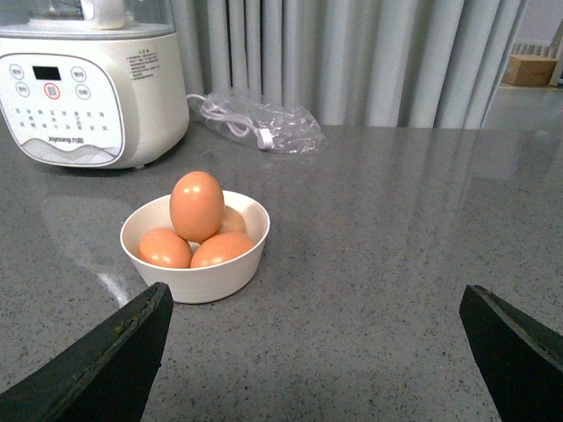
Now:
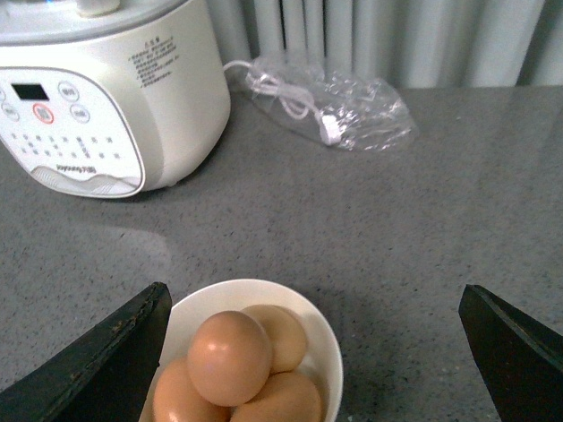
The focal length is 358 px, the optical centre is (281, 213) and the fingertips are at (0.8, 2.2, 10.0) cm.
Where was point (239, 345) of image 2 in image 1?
[204, 189]
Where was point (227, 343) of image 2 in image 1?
[197, 187]
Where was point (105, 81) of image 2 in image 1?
[108, 69]
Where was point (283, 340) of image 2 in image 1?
[230, 219]
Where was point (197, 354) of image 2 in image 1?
[176, 198]
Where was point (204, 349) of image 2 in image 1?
[182, 193]
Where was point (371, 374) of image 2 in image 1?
[291, 253]
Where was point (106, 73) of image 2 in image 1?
[109, 64]
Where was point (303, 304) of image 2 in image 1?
[246, 201]
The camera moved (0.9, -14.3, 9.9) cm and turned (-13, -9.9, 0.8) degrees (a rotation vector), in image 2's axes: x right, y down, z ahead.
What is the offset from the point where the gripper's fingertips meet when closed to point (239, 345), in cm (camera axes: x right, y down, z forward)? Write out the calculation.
In image 1: (204, 189)
Lens distortion: small
Without the rotation = (204, 189) rotated by (13, 9.9, -0.8) degrees = (265, 107)
Shift in y = 107 - 345 = -238 px
Pixels from centre = 107 - 213 = -106 px
Depth = (focal length * move down - pixels from centre * move ahead) / shift = (358 * (-14.3) - (-106) * 9.9) / (-238) = (-5119.4 - (-1049.4)) / (-238) = -4070 / (-238) = 17.1 cm
Right of the camera = (x - centre x) * depth / focal length = (239 - 281) * 17.1 / 358 = -2.0 cm
Down from the camera = (y - centre y) * depth / focal length = (345 - 213) * 17.1 / 358 = 6.3 cm
Offset = (right, down, depth) - fingertips = (-2.0, 6.3, 17.1) - (0.8, 2.2, 10.0) = (-2.8, 4.1, 7.1) cm
Between the fingers? no
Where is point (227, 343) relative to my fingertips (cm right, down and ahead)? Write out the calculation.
In image 1: (197, 187)
Lens distortion: small
Without the rotation = (197, 187) rotated by (13, 9.9, -0.8) degrees = (257, 105)
Shift in y = 105 - 343 = -238 px
Pixels from centre = 105 - 213 = -108 px
Depth = (focal length * move down - pixels from centre * move ahead) / shift = (358 * (-14.3) - (-108) * 9.9) / (-238) = (-5119.4 - (-1069.2)) / (-238) = -4050.2 / (-238) = 17.0 cm
Right of the camera = (x - centre x) * depth / focal length = (227 - 281) * 17.0 / 358 = -2.6 cm
Down from the camera = (y - centre y) * depth / focal length = (343 - 213) * 17.0 / 358 = 6.2 cm
Offset = (right, down, depth) - fingertips = (-2.6, 6.2, 17.0) - (0.8, 2.2, 10.0) = (-3.4, 4.0, 7.0) cm
Between the fingers? no
